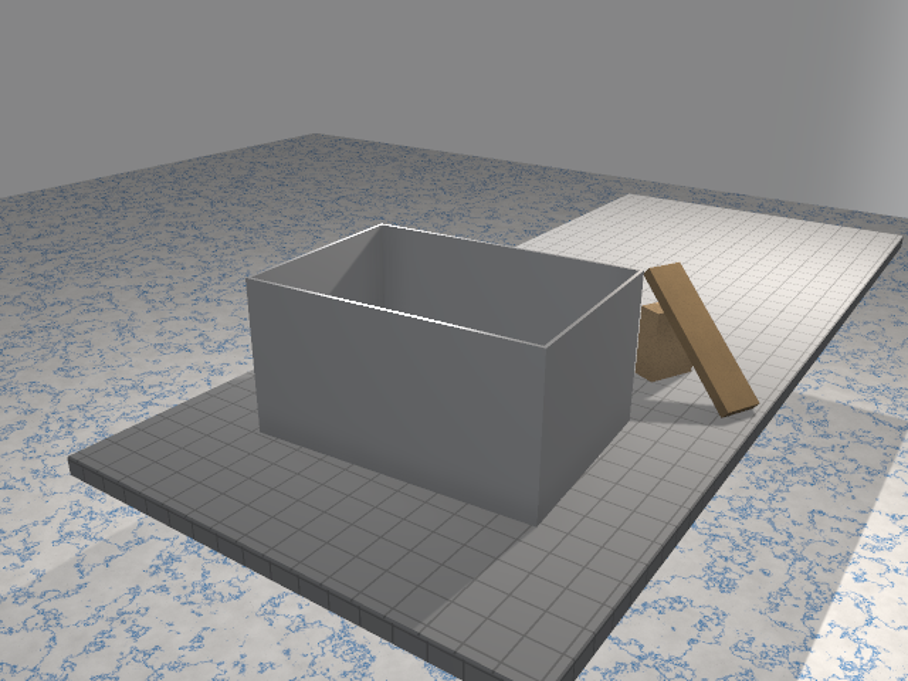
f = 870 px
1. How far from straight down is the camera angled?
67 degrees
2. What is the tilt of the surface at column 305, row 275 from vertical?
0 degrees
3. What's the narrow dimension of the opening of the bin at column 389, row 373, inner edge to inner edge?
27.8cm
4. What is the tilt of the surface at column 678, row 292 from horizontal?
40 degrees
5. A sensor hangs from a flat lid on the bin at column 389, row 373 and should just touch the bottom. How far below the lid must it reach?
21.2cm
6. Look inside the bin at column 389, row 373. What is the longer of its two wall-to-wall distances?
39.7cm
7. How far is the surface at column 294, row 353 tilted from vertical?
0 degrees
